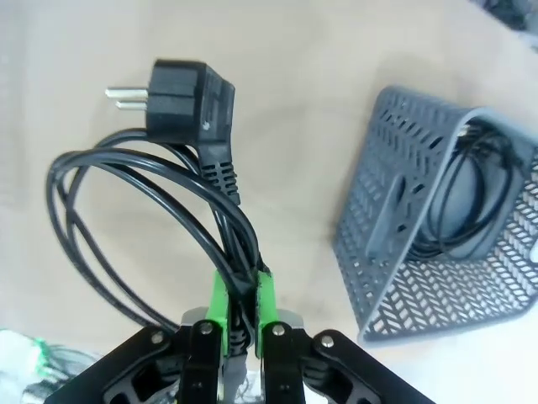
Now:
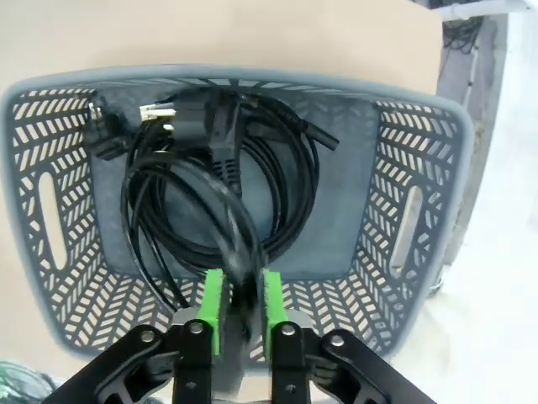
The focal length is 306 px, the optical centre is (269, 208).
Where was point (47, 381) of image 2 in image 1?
hidden
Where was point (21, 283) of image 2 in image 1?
[193, 273]
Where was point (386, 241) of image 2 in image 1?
[529, 237]
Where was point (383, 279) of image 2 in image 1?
[524, 262]
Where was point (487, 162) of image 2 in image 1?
hidden
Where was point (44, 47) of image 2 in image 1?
[336, 16]
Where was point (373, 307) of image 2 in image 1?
[512, 280]
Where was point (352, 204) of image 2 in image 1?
[506, 208]
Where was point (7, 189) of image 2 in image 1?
[429, 200]
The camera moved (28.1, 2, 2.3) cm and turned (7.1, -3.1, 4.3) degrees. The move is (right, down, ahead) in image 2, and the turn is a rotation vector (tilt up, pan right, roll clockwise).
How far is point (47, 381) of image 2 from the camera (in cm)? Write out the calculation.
In image 1: hidden, so can't triangulate
Estimated depth: about 61.5 cm
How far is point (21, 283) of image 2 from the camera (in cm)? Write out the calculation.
In image 1: (193, 273)
Lens distortion: too large to triangulate
Estimated depth: about 31.5 cm
